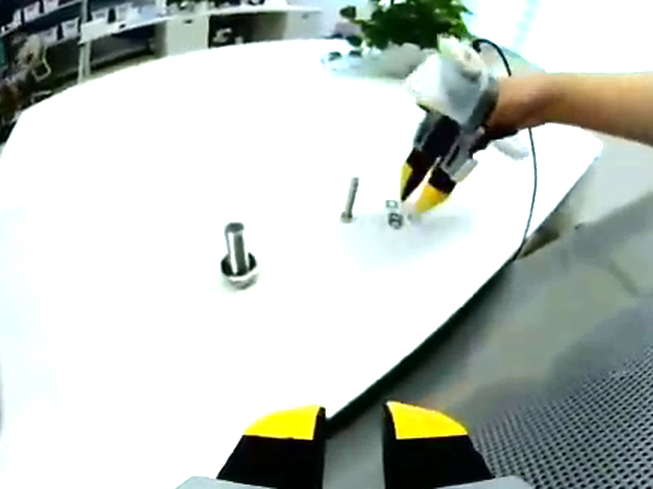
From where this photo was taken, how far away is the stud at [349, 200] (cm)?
Approximately 37.5 centimeters
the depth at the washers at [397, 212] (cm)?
Approximately 42.2 centimeters
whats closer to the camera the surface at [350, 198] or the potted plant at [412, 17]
The surface at [350, 198]
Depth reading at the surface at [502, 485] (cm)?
Approximately 5.0 centimeters
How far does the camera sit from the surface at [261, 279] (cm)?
Approximately 31.8 centimeters
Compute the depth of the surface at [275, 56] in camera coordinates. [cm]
Approximately 95.5 centimeters
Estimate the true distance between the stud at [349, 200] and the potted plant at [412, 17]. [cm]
Approximately 76.2 centimeters
